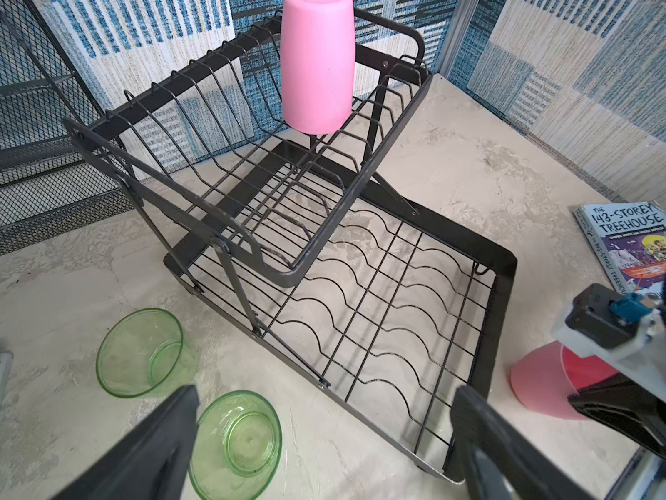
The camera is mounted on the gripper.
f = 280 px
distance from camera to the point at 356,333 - 390 millimeters
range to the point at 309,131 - 293 millimeters
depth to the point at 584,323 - 214 millimeters
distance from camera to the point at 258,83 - 523 millimeters
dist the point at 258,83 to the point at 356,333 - 460 millimeters
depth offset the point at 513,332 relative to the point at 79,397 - 79 millimeters
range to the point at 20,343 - 360 millimeters
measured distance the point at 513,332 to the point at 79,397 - 580 millimeters
